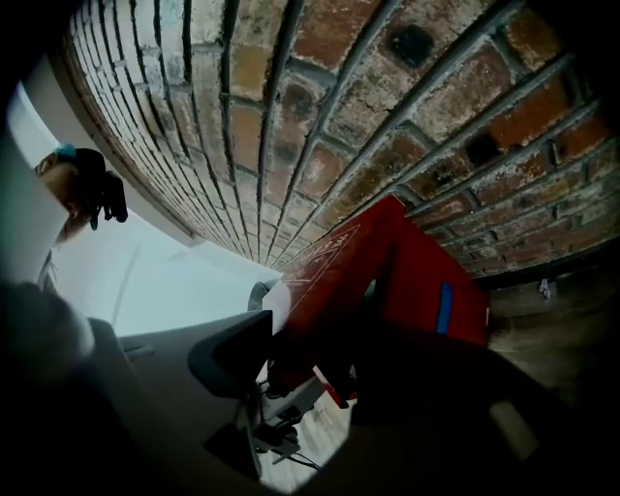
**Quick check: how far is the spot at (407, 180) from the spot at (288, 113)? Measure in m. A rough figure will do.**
~0.16 m

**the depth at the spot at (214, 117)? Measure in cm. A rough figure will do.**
~14 cm

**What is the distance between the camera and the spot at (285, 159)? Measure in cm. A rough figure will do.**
~19 cm

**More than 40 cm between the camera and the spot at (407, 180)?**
nope

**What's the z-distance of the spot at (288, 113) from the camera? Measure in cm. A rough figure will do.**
~13 cm

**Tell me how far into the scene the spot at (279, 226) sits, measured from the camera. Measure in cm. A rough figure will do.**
~40 cm

